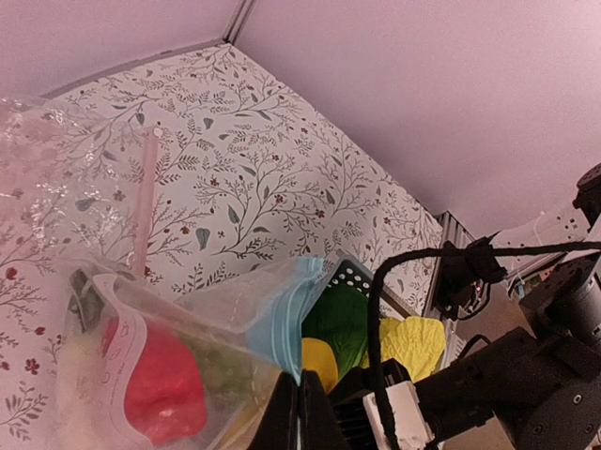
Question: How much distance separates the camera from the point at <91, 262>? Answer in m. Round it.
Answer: about 0.31 meters

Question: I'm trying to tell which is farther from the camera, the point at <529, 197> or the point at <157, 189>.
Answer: the point at <529, 197>

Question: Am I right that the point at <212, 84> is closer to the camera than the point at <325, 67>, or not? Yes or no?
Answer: yes

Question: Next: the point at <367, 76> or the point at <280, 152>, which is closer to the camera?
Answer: the point at <280, 152>

